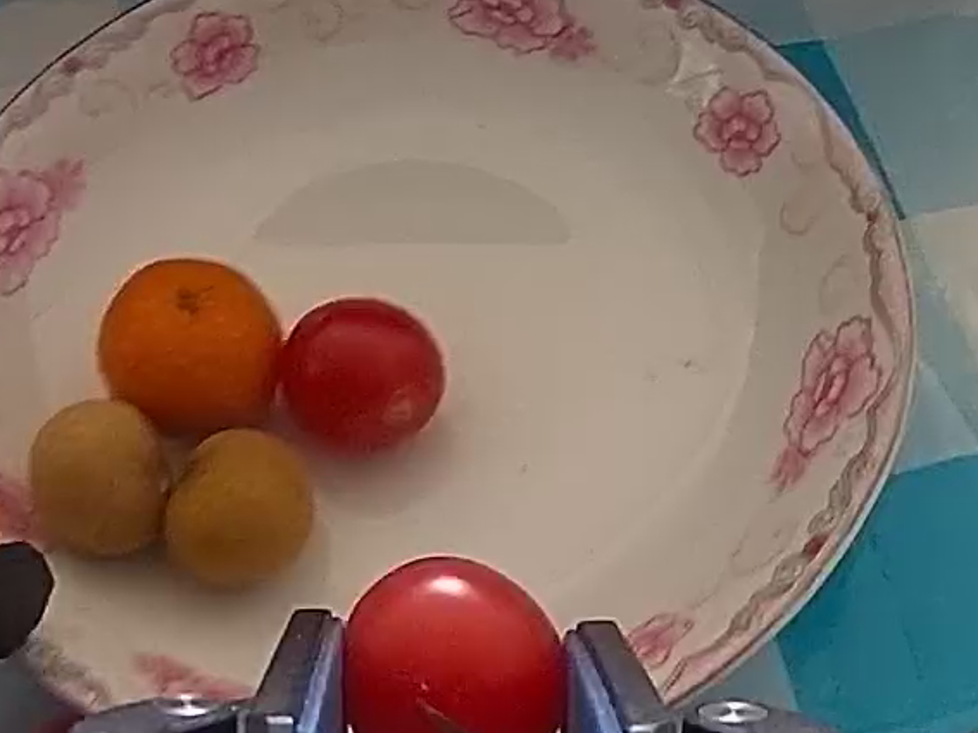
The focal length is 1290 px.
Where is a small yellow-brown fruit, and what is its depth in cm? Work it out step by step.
Location: (242, 502)
Endpoints: (200, 580), (283, 442)
Size in the image = √((283 - 200)² + (580 - 442)²) = 161 px
True size ≈ 2.7 cm
Distance = focal length × true size / size in the image = 1290 × 2.7 / 161 = 21.6 cm
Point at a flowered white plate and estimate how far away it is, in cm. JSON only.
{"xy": [635, 230], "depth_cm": 25.7}
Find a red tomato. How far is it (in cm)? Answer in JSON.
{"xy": [452, 664], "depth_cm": 13.4}
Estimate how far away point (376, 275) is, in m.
0.258
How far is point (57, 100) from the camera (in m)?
0.257
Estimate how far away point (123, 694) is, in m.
0.188
